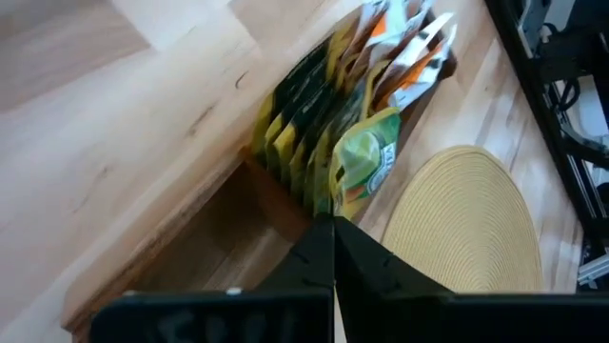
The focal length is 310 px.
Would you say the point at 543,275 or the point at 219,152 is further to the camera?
the point at 543,275

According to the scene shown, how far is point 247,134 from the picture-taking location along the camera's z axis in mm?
184

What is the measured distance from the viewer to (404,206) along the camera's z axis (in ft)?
0.86

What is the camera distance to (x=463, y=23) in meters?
0.36

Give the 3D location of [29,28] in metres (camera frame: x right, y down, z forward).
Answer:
(-0.119, -0.063, 0.131)

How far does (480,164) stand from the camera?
0.34m

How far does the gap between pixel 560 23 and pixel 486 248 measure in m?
0.34

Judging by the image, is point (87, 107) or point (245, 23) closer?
point (87, 107)

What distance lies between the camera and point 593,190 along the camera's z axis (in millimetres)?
520

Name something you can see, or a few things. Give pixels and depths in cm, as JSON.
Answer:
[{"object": "yellow-green tea sachet", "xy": [366, 157], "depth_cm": 12.6}]

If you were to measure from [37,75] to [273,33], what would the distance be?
0.424ft

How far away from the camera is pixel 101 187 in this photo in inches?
5.47

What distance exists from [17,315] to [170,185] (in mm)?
75

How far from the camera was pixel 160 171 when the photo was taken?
15.4 cm

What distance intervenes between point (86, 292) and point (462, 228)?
1.017 feet

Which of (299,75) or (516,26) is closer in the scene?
(299,75)

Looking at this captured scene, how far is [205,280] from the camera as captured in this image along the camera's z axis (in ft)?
0.52

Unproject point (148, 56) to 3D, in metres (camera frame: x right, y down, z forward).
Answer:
(-0.081, -0.061, 0.157)
